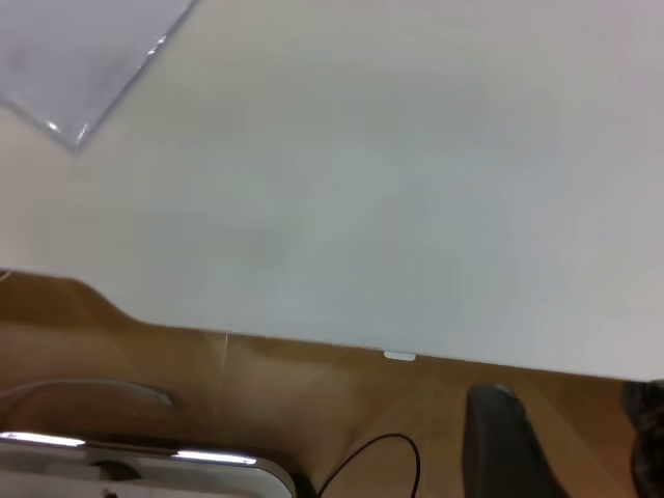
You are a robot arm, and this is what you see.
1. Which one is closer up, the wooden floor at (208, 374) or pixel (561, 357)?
Pixel (561, 357).
